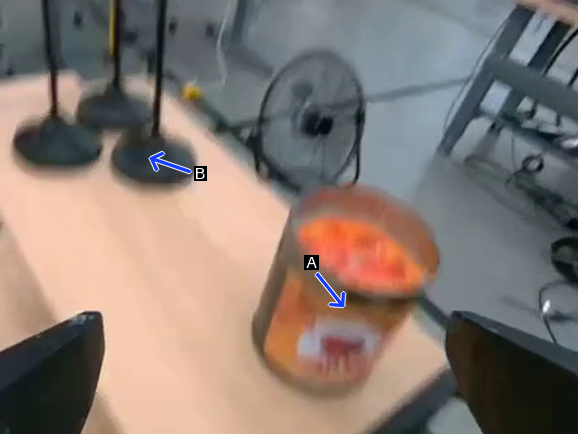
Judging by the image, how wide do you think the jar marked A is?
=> approx. 7 cm
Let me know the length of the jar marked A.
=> approx. 11 cm
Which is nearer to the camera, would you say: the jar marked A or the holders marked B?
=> the jar
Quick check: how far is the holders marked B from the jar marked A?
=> approx. 22 cm
